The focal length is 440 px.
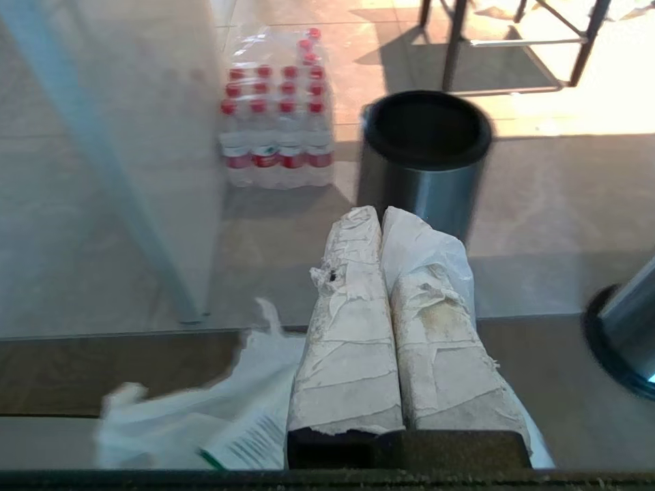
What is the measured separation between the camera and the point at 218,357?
799 mm

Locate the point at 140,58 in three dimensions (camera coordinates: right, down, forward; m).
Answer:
(-0.258, -0.258, 0.615)

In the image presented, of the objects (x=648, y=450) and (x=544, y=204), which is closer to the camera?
(x=648, y=450)

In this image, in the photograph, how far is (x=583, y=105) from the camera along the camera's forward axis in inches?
49.39

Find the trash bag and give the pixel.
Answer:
[203,423]

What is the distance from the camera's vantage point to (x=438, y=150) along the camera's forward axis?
0.77 m

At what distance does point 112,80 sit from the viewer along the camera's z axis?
1.751 ft

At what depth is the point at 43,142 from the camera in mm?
1218

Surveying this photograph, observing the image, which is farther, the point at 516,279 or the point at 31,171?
the point at 31,171

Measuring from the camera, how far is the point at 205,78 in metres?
0.92

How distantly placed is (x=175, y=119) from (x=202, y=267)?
27.9 cm

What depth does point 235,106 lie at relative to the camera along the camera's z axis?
0.93 metres

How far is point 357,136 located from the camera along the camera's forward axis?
118.8cm

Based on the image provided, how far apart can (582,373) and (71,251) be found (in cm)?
104.5

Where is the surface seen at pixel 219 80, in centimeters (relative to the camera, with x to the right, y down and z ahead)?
(-25.1, -38.2, 103.1)

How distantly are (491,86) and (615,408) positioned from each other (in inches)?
38.36

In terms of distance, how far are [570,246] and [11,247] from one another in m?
1.21

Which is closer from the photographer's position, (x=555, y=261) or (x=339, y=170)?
(x=555, y=261)
